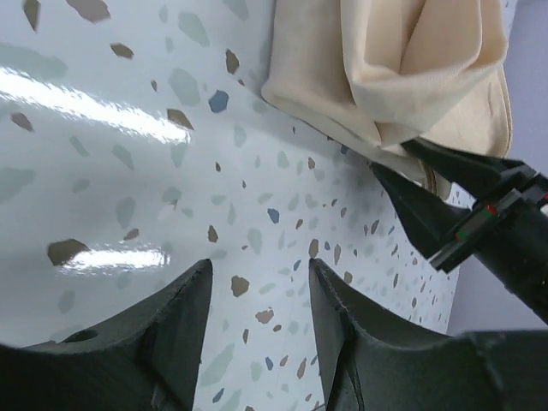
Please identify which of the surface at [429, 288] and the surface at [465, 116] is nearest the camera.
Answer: The surface at [465, 116] sits closer.
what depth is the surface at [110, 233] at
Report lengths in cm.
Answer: That's 17.1 cm.
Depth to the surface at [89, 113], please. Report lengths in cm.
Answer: Looks like 15.5 cm.
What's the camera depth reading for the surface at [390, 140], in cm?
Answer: 22.8 cm, roughly.
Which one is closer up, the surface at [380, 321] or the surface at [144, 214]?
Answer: It's the surface at [380, 321].
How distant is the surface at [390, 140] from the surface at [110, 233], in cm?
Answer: Straight line: 18.2 cm.
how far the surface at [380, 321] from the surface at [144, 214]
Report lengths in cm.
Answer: It's about 14.5 cm.
